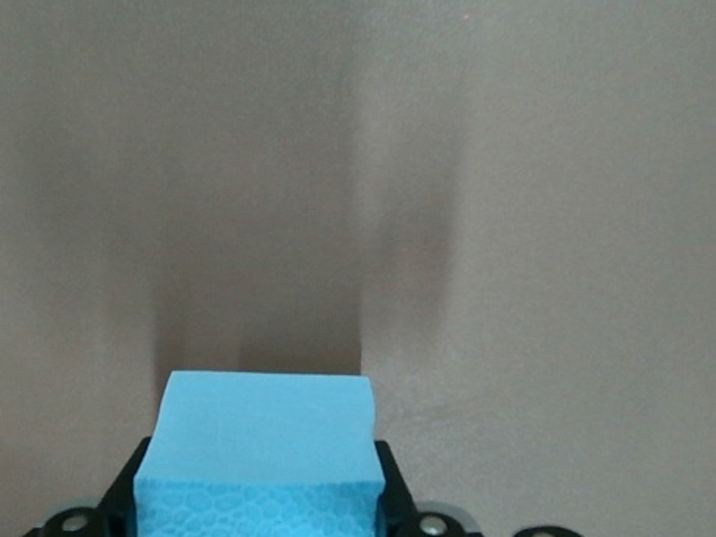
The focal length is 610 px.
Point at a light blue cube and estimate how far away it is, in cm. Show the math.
Pixel: (255, 507)
Edges: (134, 502), (383, 502)
Apparent size = 383 - 134 = 249 px
True size ≈ 5.2 cm
Depth = focal length × true size / apparent size = 610 × 5.2 / 249 = 12.7 cm
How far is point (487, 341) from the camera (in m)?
0.190
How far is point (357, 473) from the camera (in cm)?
12.9
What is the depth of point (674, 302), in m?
0.187
